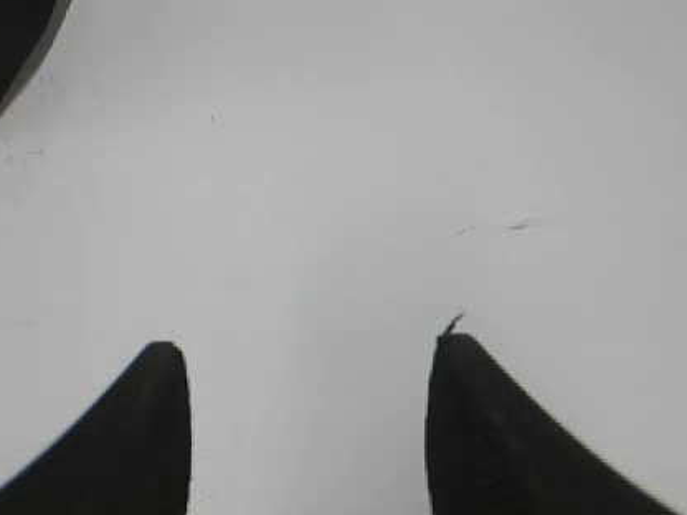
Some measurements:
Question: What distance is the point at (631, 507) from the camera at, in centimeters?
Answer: about 7.8 centimeters

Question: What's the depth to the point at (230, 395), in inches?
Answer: about 13.8 inches

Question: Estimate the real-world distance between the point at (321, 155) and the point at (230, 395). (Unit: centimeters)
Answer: about 13.6 centimeters

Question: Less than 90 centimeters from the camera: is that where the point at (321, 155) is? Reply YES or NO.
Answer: YES

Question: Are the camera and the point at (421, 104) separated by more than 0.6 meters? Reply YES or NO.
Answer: NO

